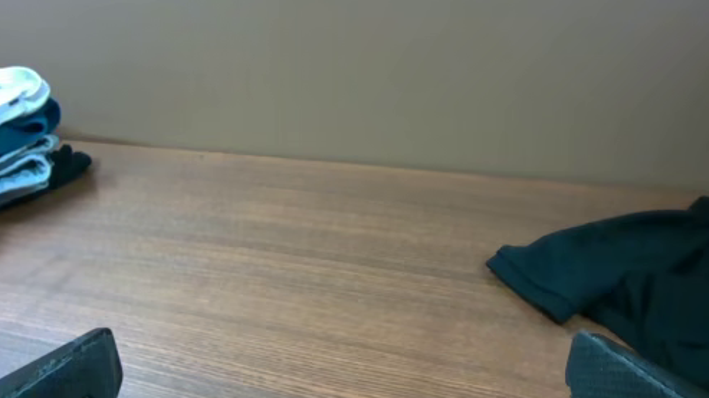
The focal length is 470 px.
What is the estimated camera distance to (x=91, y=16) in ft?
2.118

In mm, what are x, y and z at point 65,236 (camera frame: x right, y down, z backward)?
(-306, 39, -492)

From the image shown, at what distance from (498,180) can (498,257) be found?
0.199 meters

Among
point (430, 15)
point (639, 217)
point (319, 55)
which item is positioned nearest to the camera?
point (639, 217)

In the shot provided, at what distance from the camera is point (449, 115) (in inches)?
23.24

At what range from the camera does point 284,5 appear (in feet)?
1.878

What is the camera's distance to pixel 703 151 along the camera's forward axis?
1.766ft

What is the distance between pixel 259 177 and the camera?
24.13 inches

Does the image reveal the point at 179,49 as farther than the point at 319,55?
Yes

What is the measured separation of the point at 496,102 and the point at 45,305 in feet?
1.687

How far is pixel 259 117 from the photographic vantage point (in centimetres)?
65.8

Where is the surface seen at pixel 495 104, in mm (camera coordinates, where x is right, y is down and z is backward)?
(173, -117, -571)

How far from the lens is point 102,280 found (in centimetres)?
42.2

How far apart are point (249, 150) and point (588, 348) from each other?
640mm

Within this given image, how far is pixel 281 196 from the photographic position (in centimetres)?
56.5

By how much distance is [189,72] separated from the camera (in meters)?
0.651

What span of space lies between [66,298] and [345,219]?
0.893 ft

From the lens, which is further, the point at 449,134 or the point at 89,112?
the point at 89,112

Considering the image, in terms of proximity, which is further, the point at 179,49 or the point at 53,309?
the point at 179,49

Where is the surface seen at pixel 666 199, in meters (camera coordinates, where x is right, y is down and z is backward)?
(0.365, 0.000, -0.542)

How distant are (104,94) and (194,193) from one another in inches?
10.79

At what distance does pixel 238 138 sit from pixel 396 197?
0.886 ft

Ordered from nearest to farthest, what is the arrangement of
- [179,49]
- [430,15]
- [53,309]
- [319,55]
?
1. [53,309]
2. [430,15]
3. [319,55]
4. [179,49]
